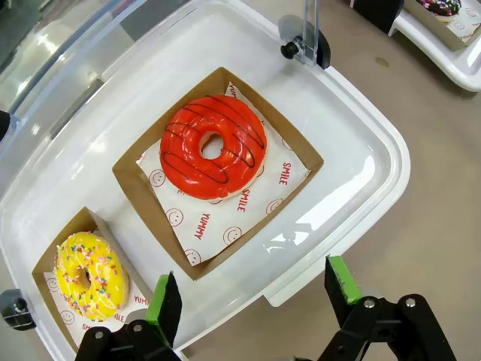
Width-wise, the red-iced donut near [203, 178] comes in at 89 mm.
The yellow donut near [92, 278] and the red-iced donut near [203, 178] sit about 143 mm from each other.
